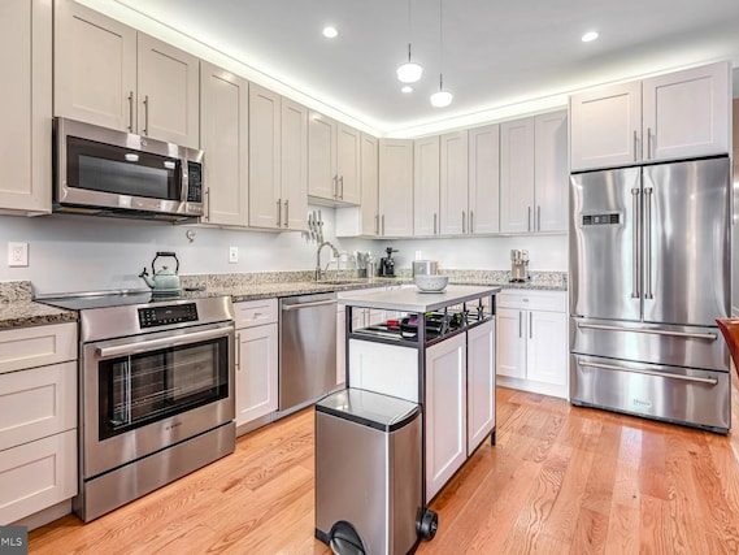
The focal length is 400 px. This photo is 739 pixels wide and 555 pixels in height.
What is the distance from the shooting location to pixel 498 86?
11.8ft

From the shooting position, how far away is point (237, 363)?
2430mm

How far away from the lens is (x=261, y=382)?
2618 mm

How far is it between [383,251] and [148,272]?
2.83 meters

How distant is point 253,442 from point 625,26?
143 inches

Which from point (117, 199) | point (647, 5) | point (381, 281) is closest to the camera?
point (117, 199)

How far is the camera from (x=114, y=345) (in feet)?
5.82

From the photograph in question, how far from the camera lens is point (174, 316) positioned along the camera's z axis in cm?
203

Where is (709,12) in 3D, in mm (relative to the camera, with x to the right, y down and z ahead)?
(2092, -1634, 2542)

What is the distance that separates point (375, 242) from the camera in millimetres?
4816

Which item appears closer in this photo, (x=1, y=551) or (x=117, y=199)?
(x=1, y=551)

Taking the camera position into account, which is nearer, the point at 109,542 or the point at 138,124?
the point at 109,542

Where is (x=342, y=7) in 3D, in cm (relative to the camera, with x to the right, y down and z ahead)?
(-17, -163, 240)

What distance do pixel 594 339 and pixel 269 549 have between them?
2708mm

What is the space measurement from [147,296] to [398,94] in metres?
2.83

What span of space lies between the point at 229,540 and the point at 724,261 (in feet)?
10.9

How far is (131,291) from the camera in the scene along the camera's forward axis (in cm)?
246

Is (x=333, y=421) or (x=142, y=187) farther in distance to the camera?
(x=142, y=187)

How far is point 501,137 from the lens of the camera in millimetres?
3800

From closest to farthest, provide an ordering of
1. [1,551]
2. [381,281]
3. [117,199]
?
[1,551], [117,199], [381,281]

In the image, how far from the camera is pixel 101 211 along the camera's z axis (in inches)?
80.9

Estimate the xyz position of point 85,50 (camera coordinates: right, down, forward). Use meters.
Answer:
(-1.46, -1.16, 1.97)

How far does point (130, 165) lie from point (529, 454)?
9.18ft
